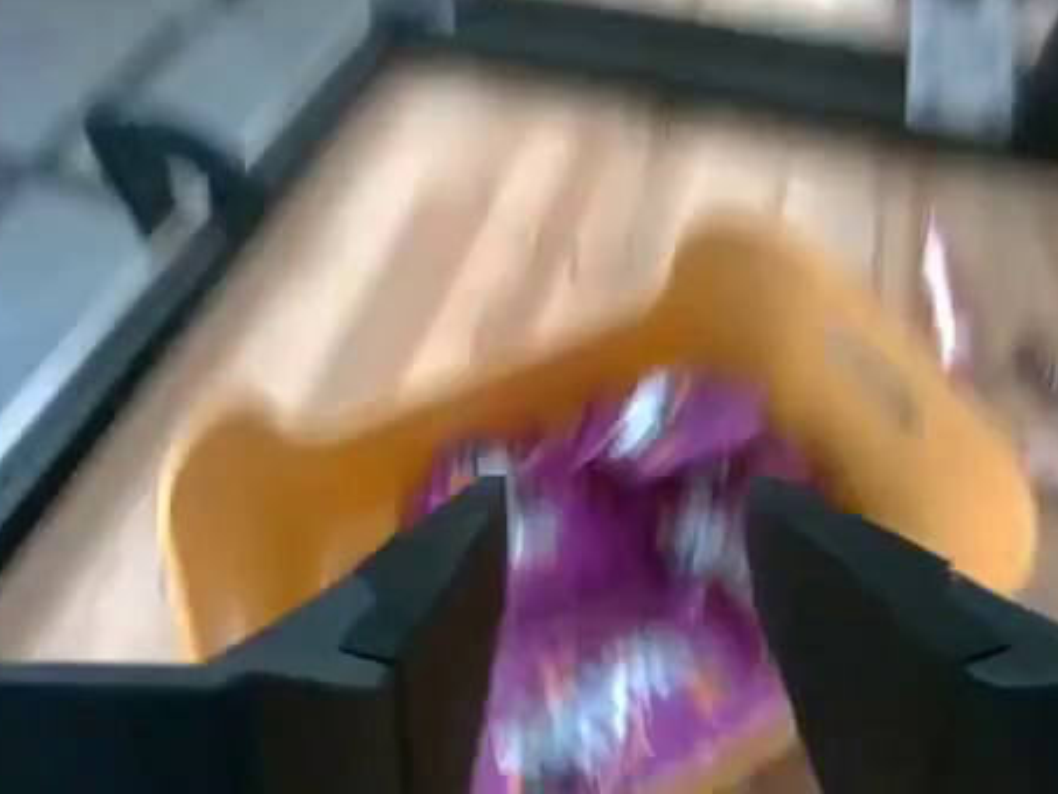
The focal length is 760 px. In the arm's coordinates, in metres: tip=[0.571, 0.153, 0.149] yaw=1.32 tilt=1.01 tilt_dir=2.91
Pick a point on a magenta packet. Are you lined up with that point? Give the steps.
Magenta packet: pixel (620, 608)
Going straight down, the gripper lands at: (619, 751)
Offset right in the picture ≈ 0.000 m
Offset up in the picture ≈ 0.028 m
Picture right, in the arm's axes = (cos(yaw), sin(yaw)) = (cos(1.32), sin(1.32)) = (0.248, 0.969)
Picture up, in the arm's axes = (-sin(yaw), cos(yaw)) = (-0.969, 0.248)
Move = offset right × picture right + offset up × picture up = 0.000 × (0.248, 0.969) + 0.028 × (-0.969, 0.248) = (-0.027, 0.007) m
Goal = tip + move = (0.571, 0.153) + (-0.027, 0.007) = (0.544, 0.160) m
Distance to move = √((-0.027)² + 0.007²) = 0.028 m
Lined up (within 0.02 m)? 0.028 ≥ 0.02, so no
